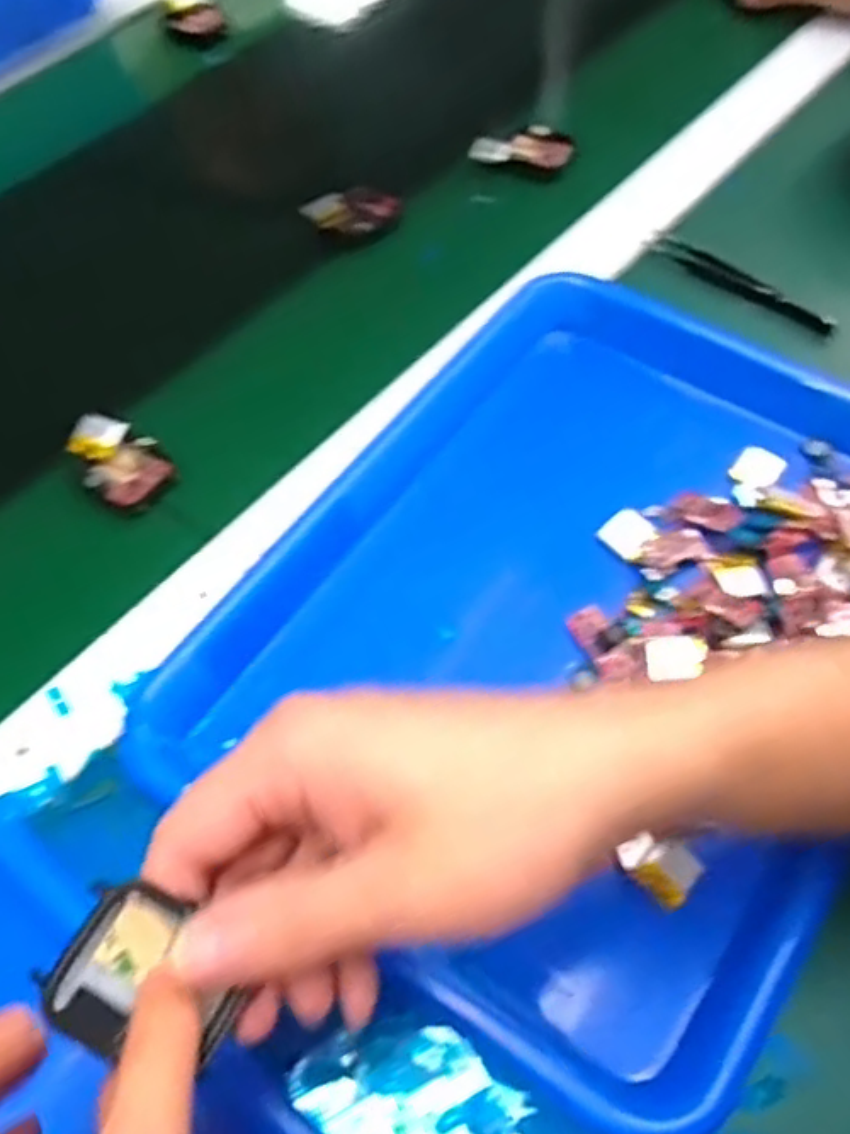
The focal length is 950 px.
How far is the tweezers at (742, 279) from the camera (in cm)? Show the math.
Edge pixels: (654, 239), (833, 334)
Physical span across the line of sight ≈ 11.1 cm
Apparent span = √((833 − 654)² + (334 − 239)²) = 203 px
Depth = focal length × physical span / apparent span = 950 × 11.1 / 203 = 51.9 cm
